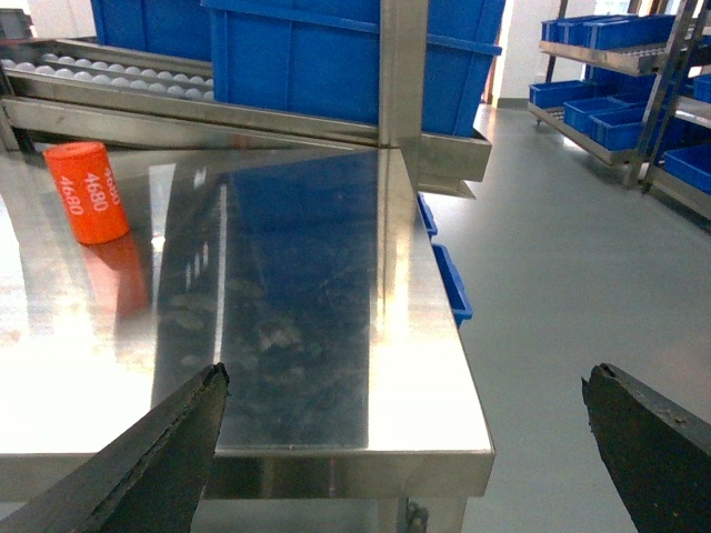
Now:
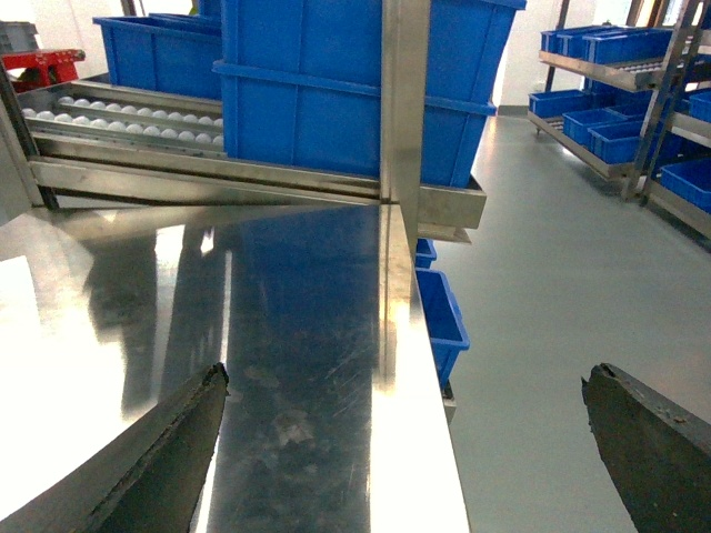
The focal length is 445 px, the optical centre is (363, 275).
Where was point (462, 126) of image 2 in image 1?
[466, 67]
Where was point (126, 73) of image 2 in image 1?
[114, 35]
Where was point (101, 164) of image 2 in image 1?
[81, 106]
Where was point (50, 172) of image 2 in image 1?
[25, 112]
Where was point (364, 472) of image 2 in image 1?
[361, 374]
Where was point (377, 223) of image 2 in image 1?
[376, 164]
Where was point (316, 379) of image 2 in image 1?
[306, 290]
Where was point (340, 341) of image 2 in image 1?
[334, 258]
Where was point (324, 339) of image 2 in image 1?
[317, 256]
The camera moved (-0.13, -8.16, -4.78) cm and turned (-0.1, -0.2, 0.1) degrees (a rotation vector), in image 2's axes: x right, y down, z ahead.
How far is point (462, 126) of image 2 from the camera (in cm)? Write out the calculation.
In image 1: (466, 67)
Lens distortion: small
Corrected for the turn = (466, 67) rotated by (0.1, 0.2, -0.1) degrees = (467, 66)
Parallax in y = 66 − 126 = -60 px
Pixels from centre = 66 − 275 = -209 px
Depth = (focal length × move down − pixels from centre × move ahead) ÷ parallax = (445 × (-8.16) − (-209) × (-4.78)) ÷ (-60) = (-3631.2 − 999.02) ÷ (-60) = -4630.22 ÷ (-60) = 77.2 cm
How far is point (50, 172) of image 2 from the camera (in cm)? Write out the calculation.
In image 1: (25, 112)
Lens distortion: small
Corrected for the turn = (25, 112) rotated by (0.1, 0.2, -0.1) degrees = (27, 112)
Parallax in y = 112 − 172 = -60 px
Pixels from centre = 112 − 275 = -163 px
Depth = (focal length × move down − pixels from centre × move ahead) ÷ parallax = (445 × (-8.16) − (-163) × (-4.78)) ÷ (-60) = (-3631.2 − 779.14) ÷ (-60) = -4410.34 ÷ (-60) = 73.5 cm
